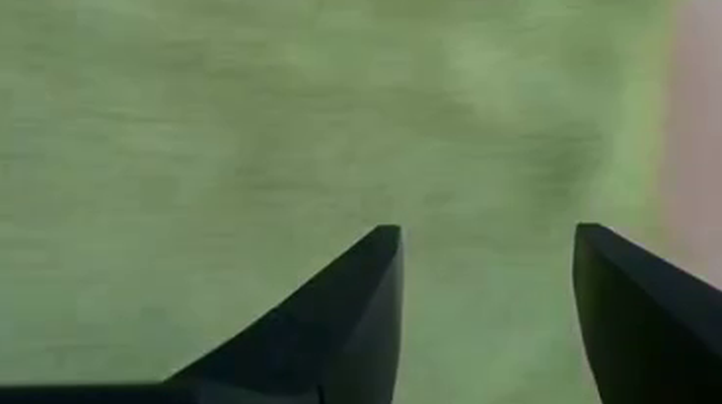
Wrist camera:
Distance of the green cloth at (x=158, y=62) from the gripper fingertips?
Around 11.0 cm to the green cloth at (x=158, y=62).
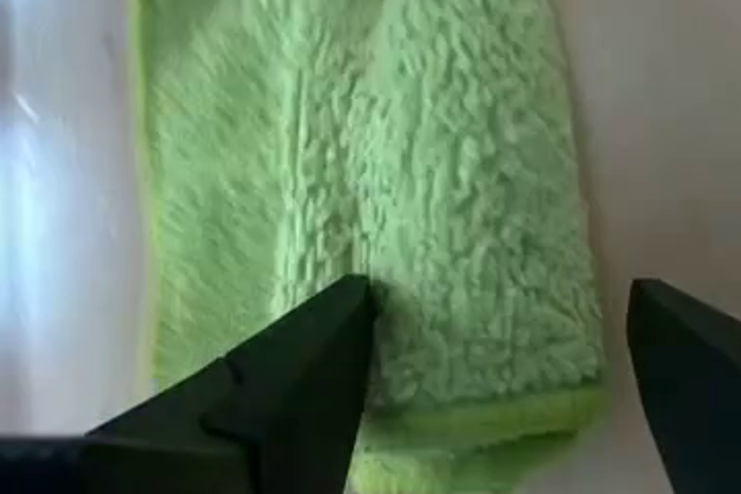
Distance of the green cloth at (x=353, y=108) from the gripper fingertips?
Around 4.6 cm to the green cloth at (x=353, y=108).
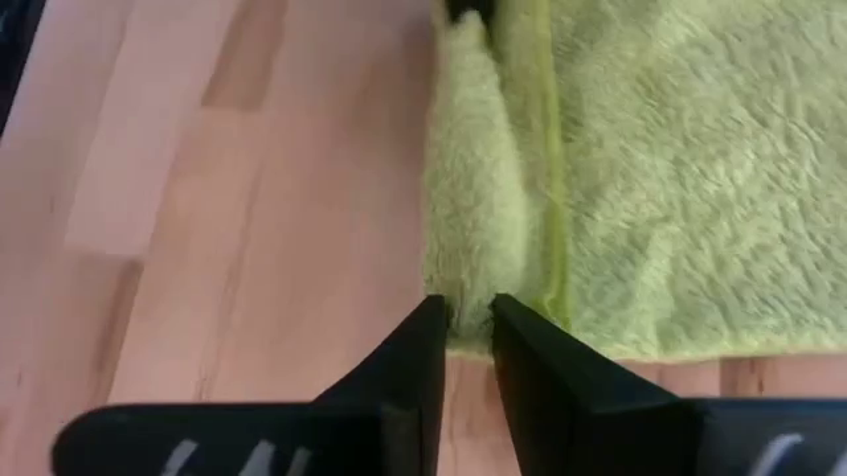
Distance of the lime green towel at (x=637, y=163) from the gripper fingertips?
Around 8.9 cm to the lime green towel at (x=637, y=163).
